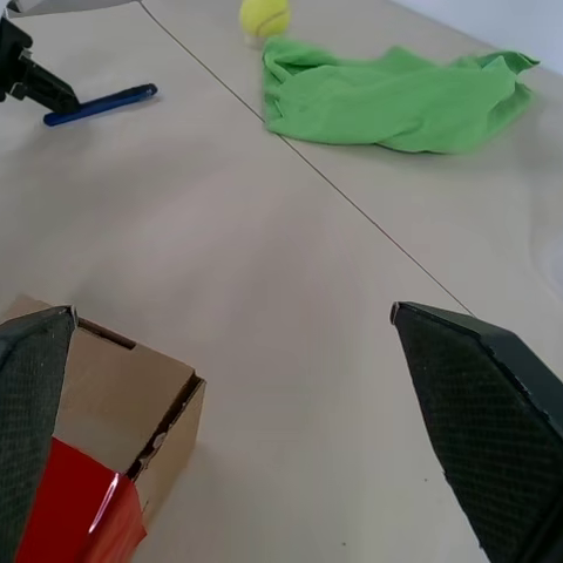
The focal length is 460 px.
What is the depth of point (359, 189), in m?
0.377
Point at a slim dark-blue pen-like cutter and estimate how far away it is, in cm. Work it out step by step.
Pixel: (136, 94)
Edge pixels: (43, 121), (156, 89)
Size in pixels = √((156 - 43)² + (121 - 89)²) = 117 px
Physical size ≈ 12.0 cm
Depth = focal length · physical size / size in pixels = 460 · 12.0 / 117 = 47.2 cm
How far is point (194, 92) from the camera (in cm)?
49.2
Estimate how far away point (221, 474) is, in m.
0.211
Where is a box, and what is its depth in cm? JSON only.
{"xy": [131, 401], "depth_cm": 16.5}
